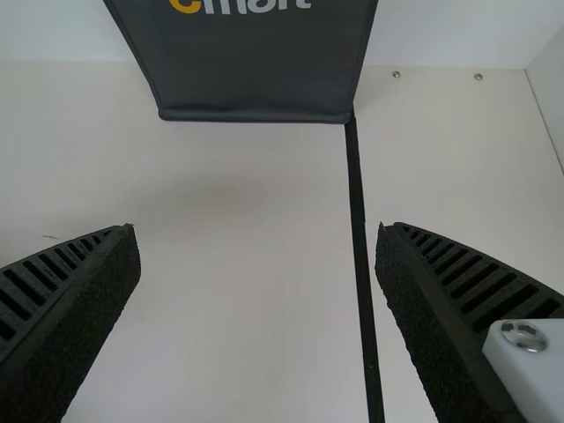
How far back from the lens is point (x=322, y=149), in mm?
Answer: 519
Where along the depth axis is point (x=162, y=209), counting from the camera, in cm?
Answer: 47.5
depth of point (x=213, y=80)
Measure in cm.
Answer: 47.5
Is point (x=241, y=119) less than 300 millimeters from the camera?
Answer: No.
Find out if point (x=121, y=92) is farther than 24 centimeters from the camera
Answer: Yes.
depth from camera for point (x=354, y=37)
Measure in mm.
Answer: 407
